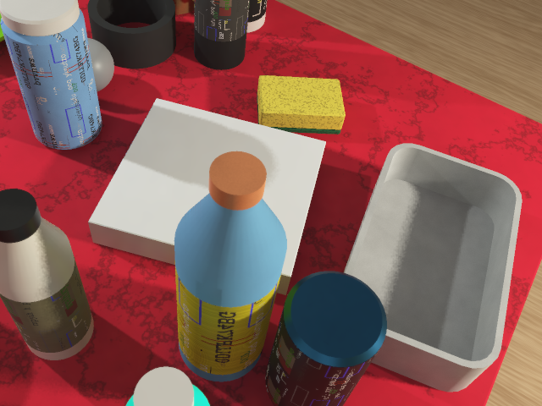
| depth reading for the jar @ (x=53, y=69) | 48.8 cm. |
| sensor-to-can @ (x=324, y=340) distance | 34.9 cm. |
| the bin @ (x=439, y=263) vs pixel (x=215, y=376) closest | Pixel (x=215, y=376). |
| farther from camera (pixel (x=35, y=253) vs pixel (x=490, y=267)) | Pixel (x=490, y=267). |
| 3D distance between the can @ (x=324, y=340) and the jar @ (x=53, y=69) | 32.3 cm. |
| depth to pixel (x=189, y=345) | 41.8 cm. |
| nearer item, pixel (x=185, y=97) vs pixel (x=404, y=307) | Pixel (x=404, y=307). |
